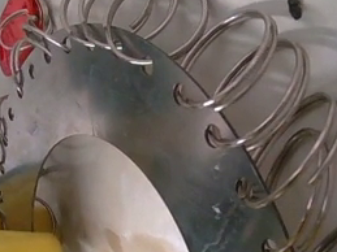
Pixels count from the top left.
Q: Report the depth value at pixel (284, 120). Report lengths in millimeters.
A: 94 millimeters
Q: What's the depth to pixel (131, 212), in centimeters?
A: 14.8 centimeters
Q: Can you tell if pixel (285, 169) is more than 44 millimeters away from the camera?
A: yes
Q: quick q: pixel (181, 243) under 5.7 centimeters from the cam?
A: no
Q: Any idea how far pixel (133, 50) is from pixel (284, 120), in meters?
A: 0.035 meters
